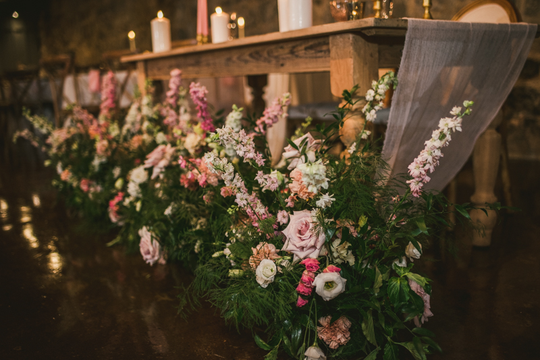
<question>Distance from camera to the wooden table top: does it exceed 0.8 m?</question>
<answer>yes</answer>
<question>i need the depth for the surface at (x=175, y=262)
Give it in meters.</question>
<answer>2.03 m</answer>
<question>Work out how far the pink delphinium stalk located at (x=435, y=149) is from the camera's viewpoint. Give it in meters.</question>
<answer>1.42 m</answer>
